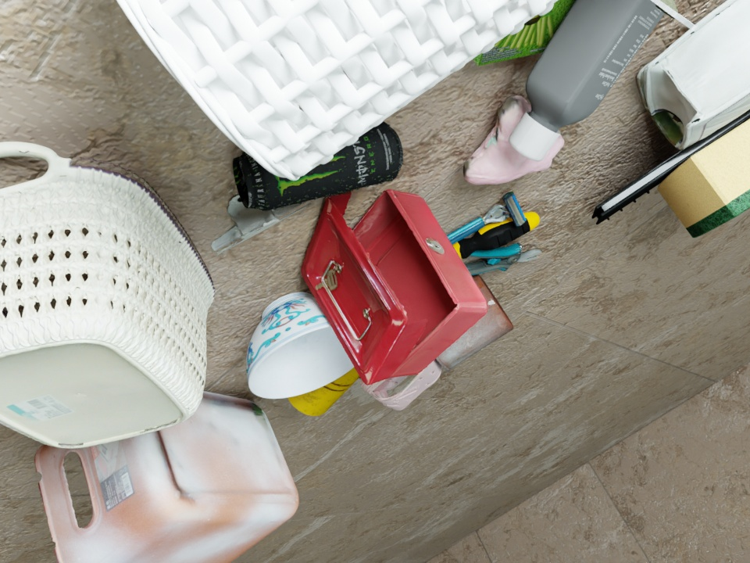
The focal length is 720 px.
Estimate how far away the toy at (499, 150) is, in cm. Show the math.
Opposite edges: (526, 99), (473, 184)
Real size across the line of sight ≈ 9.8 cm
Size in the image = sqrt((526 - 473)^2 + (184 - 99)^2) = 100 px
Depth = focal length * real size / size in the image = 720 * 9.8 / 100 = 70.6 cm
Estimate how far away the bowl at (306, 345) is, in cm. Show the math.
Opposite edges: (248, 387), (336, 336)
Real size across the line of sight ≈ 11.3 cm
Size in the image = sqrt((336 - 248)^2 + (387 - 336)^2) = 102 px
Depth = focal length * real size / size in the image = 720 * 11.3 / 102 = 79.8 cm
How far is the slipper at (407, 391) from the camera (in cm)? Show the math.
Opposite edges: (371, 395), (442, 370)
Real size across the line of sight ≈ 10.1 cm
Size in the image = sqrt((442 - 371)^2 + (395 - 370)^2) = 75 px
Depth = focal length * real size / size in the image = 720 * 10.1 / 75 = 97.0 cm
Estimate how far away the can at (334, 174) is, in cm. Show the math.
Opposite edges: (236, 186), (402, 149)
Real size across the line of sight ≈ 14.2 cm
Size in the image = sqrt((402 - 236)^2 + (186 - 149)^2) = 170 px
Depth = focal length * real size / size in the image = 720 * 14.2 / 170 = 60.1 cm
